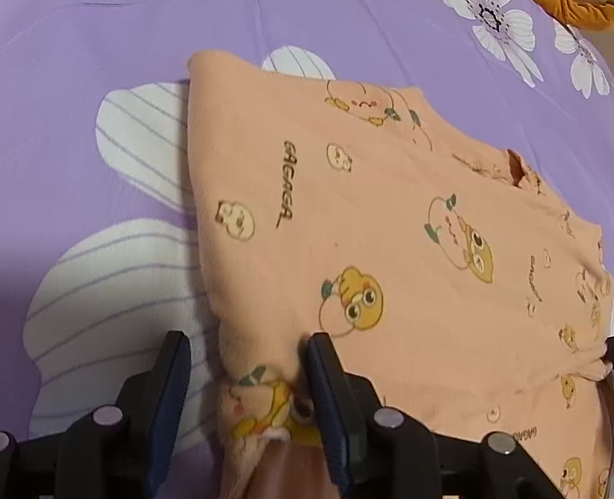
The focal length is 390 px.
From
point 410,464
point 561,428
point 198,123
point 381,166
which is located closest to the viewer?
point 410,464

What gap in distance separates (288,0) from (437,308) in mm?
211

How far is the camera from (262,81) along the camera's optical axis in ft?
0.48

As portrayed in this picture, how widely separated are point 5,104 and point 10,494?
0.444 feet

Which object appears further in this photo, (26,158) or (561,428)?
(561,428)

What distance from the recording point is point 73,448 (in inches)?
2.27

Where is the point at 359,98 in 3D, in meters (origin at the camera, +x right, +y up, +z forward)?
(0.030, 0.080, 0.195)

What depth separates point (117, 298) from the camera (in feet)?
0.35

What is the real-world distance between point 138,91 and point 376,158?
106 millimetres

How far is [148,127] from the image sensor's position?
134 mm

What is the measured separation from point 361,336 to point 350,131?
0.09 m

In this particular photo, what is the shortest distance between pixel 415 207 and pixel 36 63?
178 millimetres

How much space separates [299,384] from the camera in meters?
0.10

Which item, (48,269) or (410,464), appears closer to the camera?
(410,464)

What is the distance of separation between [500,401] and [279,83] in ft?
0.59

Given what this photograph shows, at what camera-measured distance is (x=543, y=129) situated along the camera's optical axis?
1.170ft

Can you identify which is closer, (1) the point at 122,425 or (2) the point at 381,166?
(1) the point at 122,425

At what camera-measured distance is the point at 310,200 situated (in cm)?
13.5

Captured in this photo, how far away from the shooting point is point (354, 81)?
209 mm

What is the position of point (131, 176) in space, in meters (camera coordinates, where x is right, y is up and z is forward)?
(-0.060, 0.026, 0.123)

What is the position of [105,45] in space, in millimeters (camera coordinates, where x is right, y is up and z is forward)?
(-87, 92, 138)

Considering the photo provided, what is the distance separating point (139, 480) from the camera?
59mm

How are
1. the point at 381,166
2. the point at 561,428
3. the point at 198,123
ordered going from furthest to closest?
1. the point at 561,428
2. the point at 381,166
3. the point at 198,123
